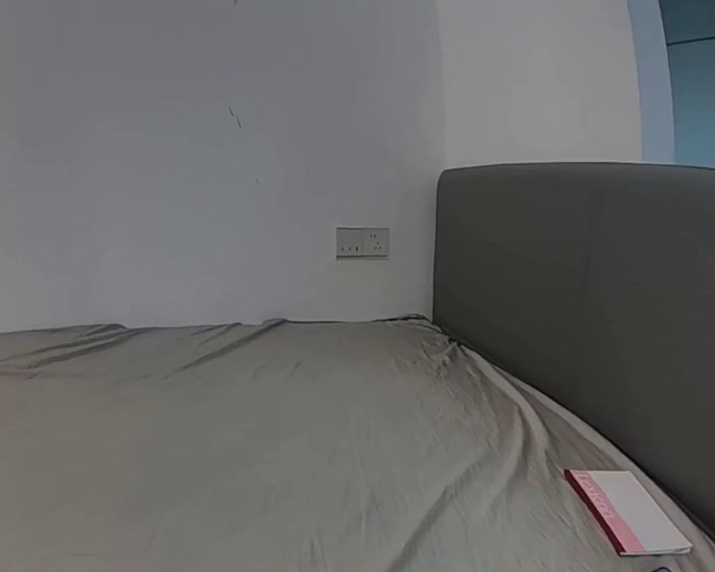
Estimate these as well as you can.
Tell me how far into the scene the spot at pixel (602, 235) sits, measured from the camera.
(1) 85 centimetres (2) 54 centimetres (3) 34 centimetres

(1)

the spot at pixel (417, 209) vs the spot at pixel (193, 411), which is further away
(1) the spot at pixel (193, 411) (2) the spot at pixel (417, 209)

(2)

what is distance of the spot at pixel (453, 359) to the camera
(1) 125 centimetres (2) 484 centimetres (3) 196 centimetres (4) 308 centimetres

(1)

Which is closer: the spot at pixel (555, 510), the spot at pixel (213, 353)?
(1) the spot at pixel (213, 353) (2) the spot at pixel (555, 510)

(2)

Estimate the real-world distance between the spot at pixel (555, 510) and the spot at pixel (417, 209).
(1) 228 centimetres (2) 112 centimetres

(2)

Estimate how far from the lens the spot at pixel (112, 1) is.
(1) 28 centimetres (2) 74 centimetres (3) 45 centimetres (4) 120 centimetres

(4)

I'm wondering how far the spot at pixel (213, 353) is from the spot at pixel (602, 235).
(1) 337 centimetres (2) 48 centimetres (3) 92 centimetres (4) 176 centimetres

(3)

